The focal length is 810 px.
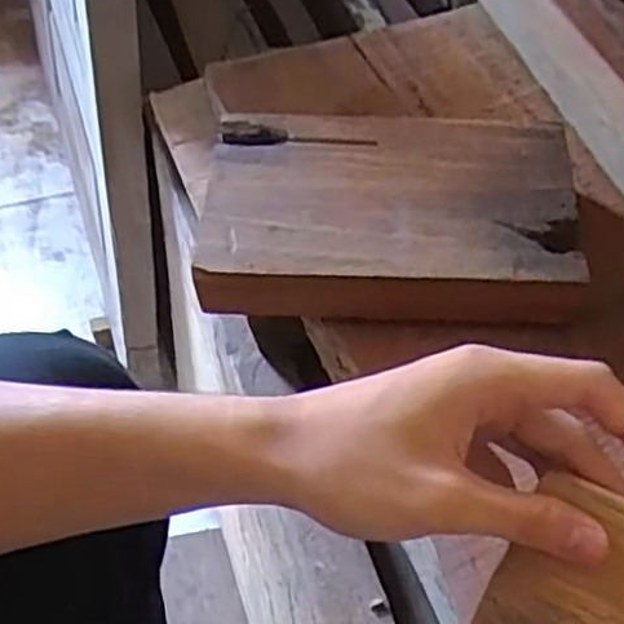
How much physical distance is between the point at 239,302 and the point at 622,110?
0.24 meters

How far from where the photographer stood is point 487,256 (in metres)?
0.46

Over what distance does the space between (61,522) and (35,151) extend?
1.14 metres

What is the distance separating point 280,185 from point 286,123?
0.201ft

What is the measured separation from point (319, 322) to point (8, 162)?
102.2 centimetres

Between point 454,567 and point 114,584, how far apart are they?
194 mm

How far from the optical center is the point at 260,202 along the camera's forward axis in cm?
50.3

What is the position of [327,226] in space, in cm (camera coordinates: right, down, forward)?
(1.0, -4.7, 48.9)

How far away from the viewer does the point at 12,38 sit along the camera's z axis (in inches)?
62.09

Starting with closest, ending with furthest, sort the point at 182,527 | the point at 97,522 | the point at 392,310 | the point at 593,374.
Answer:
the point at 593,374, the point at 97,522, the point at 392,310, the point at 182,527

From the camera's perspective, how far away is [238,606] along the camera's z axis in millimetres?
815

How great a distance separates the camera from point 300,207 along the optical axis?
1.647 ft

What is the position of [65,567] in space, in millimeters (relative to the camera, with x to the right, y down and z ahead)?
(-135, 141, 441)

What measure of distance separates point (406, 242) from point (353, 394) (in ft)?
0.65

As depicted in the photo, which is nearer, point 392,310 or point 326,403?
point 326,403

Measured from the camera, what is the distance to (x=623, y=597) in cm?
27.1

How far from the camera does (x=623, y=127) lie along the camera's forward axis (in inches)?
17.75

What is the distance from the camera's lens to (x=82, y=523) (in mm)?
317

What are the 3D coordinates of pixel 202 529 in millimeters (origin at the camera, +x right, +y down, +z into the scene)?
(-121, 240, 881)

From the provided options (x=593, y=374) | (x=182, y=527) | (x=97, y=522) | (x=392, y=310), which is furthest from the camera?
(x=182, y=527)

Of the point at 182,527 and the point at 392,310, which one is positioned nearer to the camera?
the point at 392,310

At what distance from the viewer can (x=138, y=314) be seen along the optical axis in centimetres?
83.4
